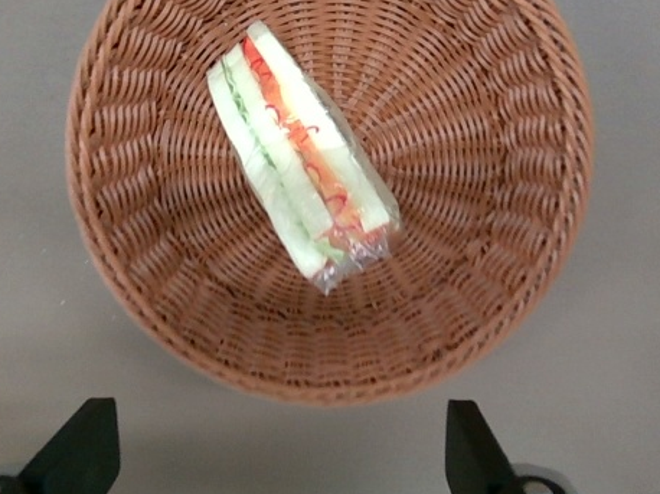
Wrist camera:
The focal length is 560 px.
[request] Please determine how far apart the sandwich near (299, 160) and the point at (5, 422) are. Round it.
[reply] Looks like 13 inches.
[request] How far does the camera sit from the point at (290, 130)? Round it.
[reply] Around 11 inches.
